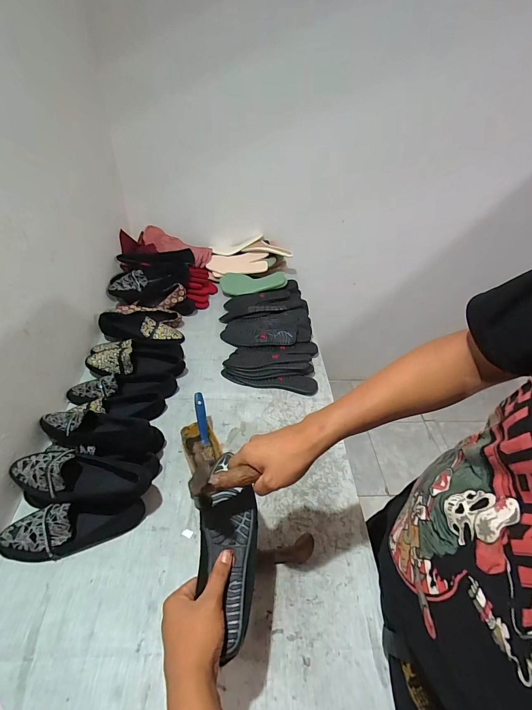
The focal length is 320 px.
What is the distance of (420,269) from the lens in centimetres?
166.8

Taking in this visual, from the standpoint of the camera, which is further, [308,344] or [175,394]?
[308,344]

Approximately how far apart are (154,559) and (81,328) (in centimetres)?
61.7

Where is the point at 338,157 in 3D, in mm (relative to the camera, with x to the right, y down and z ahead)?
(265, -723, 1172)

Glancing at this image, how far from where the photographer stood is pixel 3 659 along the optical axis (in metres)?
0.471

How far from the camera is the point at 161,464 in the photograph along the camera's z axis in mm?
721

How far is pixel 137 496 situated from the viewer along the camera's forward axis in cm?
60.2

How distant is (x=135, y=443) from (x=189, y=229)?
984mm

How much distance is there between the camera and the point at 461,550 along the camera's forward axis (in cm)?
26.1

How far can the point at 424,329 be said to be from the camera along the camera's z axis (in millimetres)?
1911

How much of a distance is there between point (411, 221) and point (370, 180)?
0.288m

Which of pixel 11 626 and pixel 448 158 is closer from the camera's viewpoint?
pixel 11 626

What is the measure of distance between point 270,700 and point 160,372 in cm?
68.5

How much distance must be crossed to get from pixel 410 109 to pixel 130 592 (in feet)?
4.621

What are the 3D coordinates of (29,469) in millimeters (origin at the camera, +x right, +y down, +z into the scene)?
(-434, 210, 586)

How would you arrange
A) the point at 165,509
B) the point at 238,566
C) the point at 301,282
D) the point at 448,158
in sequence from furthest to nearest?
the point at 301,282 → the point at 448,158 → the point at 165,509 → the point at 238,566

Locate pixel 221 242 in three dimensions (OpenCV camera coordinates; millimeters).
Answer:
(-198, -504, 1430)

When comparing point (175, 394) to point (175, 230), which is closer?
point (175, 394)

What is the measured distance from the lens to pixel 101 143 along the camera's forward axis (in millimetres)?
1071

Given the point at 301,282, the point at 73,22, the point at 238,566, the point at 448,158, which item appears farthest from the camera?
the point at 301,282

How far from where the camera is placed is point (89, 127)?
104.2cm

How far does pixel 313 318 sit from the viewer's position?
71.00 inches

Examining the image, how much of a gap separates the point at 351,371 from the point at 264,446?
5.505 feet
